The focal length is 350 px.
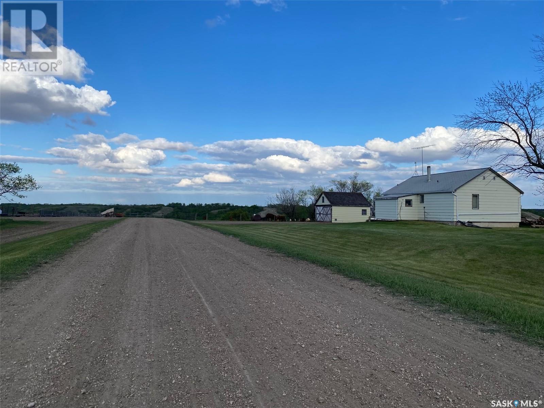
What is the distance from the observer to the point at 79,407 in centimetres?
347

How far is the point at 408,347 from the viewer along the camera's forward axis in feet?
15.7

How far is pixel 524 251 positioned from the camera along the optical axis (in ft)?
44.1

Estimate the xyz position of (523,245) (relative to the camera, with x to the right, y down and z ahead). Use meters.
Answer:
(10.20, 1.70, 14.41)

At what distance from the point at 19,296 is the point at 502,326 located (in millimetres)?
9162

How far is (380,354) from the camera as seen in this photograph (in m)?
4.56

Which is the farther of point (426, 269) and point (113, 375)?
point (426, 269)

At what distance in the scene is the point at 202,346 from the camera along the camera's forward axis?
4.84m

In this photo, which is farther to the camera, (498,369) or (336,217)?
(336,217)

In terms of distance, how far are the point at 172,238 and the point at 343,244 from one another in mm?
9199

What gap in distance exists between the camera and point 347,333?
5.30m

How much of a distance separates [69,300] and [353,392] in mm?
5942

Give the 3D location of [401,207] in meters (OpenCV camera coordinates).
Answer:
(13.43, 0.40, 36.75)

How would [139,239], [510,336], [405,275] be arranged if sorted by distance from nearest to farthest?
[510,336] → [405,275] → [139,239]

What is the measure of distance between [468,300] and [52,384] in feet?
23.2

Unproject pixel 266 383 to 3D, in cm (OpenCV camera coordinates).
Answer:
(-6, 197, 389)

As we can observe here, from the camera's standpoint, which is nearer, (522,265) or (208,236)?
(522,265)

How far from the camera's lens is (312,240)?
2127 centimetres

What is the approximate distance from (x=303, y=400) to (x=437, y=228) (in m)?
24.8

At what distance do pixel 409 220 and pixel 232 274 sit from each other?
101 feet

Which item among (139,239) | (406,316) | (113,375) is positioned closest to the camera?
(113,375)

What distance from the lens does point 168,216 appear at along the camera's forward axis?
7869 centimetres

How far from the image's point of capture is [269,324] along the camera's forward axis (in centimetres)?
570
